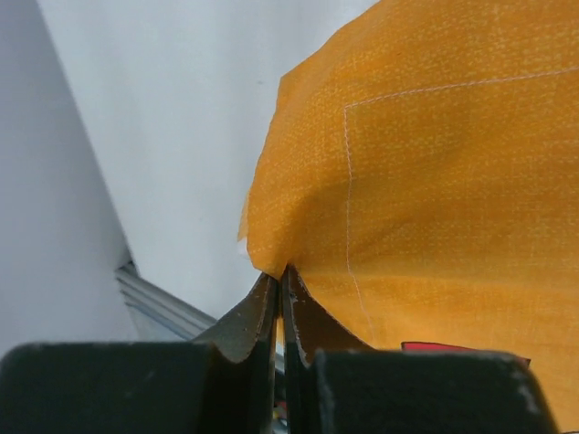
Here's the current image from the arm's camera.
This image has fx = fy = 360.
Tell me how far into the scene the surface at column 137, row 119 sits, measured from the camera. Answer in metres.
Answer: The camera is 0.355 m from the surface at column 137, row 119.
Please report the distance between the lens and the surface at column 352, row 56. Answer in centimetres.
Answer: I'd estimate 12.2 cm.
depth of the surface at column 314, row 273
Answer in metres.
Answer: 0.154 m, roughly.
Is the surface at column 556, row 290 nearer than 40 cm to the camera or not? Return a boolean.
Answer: true
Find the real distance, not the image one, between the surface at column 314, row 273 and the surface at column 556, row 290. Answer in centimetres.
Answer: They're about 12.5 cm apart.
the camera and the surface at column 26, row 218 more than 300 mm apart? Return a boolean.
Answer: true
